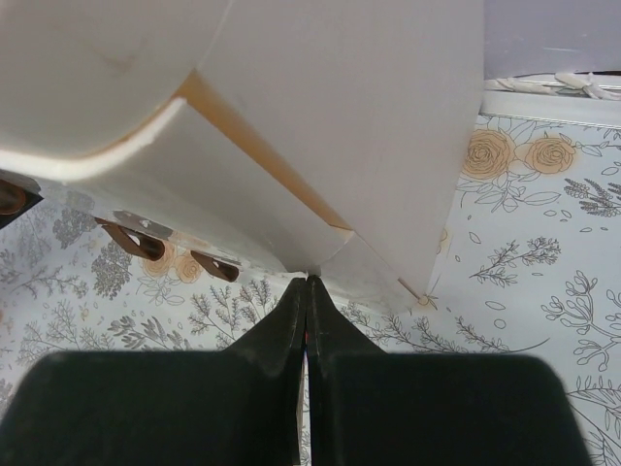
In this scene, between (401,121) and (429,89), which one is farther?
(429,89)

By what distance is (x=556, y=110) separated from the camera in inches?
10.36

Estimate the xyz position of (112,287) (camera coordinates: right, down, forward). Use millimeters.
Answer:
(-195, 50, 372)

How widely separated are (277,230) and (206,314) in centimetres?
23.9

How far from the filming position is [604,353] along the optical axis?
20.8 cm

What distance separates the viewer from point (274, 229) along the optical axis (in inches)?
4.07

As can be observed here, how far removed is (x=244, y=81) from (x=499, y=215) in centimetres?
22.6

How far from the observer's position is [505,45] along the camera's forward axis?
0.269 meters

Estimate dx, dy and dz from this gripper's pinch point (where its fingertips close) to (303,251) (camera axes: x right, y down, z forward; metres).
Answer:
(-0.001, -0.014, -0.027)

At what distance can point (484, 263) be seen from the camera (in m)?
0.246

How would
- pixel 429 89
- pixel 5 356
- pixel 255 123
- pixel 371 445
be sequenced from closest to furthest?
pixel 371 445 < pixel 255 123 < pixel 429 89 < pixel 5 356

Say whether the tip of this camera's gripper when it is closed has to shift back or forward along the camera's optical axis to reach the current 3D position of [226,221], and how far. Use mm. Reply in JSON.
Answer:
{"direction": "back", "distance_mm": 57}

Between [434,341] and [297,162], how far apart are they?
0.193 meters

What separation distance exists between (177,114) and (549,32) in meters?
0.289

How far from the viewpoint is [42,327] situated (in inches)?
15.61

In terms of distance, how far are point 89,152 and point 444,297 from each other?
231mm

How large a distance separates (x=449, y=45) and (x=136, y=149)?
169 mm

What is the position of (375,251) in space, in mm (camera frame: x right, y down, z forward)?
(26, 6, 154)

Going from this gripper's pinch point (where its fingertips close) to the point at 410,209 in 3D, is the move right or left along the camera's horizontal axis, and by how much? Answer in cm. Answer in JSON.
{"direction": "right", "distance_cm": 4.9}

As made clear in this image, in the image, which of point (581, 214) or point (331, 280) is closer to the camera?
point (331, 280)

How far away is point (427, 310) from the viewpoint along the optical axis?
251 millimetres

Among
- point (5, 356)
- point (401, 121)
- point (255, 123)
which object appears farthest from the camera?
point (5, 356)

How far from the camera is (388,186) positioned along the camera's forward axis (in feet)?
0.488

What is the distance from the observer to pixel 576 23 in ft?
0.795

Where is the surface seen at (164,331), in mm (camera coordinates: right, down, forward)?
(-128, 82, 332)

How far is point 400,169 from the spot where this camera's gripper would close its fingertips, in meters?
0.060

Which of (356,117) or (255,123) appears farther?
(356,117)
